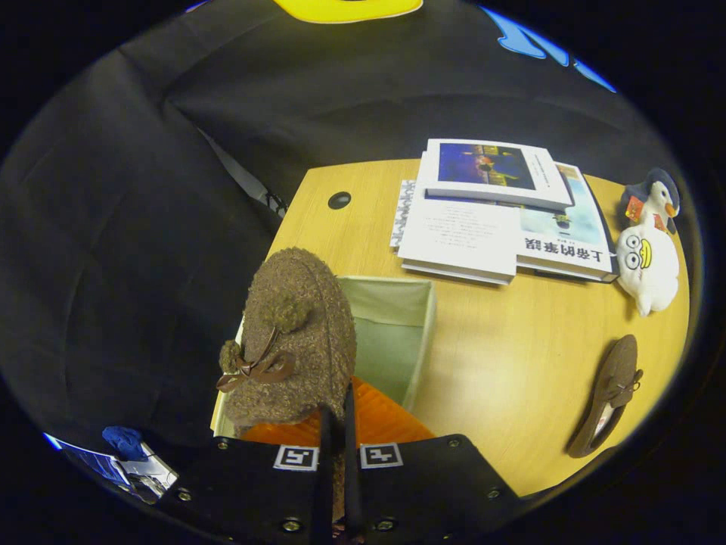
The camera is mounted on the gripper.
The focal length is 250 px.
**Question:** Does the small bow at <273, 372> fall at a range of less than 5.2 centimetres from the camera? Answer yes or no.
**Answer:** No

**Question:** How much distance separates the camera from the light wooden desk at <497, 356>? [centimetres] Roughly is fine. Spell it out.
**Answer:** Thirty centimetres

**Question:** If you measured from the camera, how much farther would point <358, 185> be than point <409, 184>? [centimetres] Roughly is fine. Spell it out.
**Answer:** Ten centimetres

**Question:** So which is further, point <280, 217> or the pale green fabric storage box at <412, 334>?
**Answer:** Point <280, 217>

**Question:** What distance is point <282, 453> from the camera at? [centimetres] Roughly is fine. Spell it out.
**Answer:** Six centimetres

